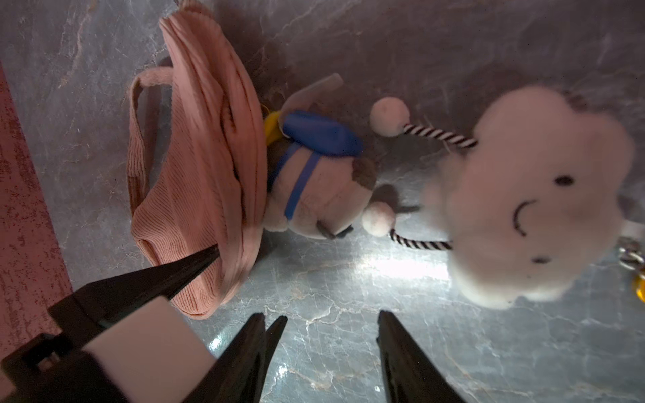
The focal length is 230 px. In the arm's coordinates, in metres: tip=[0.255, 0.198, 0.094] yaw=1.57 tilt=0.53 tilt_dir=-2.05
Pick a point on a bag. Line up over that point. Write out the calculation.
Bag: pixel (225, 167)
Where the gripper would land: (372, 246)
Error right in the picture ≈ -0.079 m
Error up in the picture ≈ 0.056 m
Picture right, in the arm's axes = (cos(yaw), sin(yaw)) = (cos(1.57), sin(1.57)) = (0.001, 1.000)
Picture up, in the arm's axes = (-sin(yaw), cos(yaw)) = (-1.000, 0.001)
Move = error right × picture right + error up × picture up = -0.079 × (0.001, 1.000) + 0.056 × (-1.000, 0.001) = (-0.056, -0.079) m
Target = tip + move = (0.255, 0.198) + (-0.056, -0.079) = (0.199, 0.119) m
Length of the move = √((-0.056)² + (-0.079)²) = 0.097 m
Lined up before moving (within 0.02 m)? 0.097 ≥ 0.02, so no
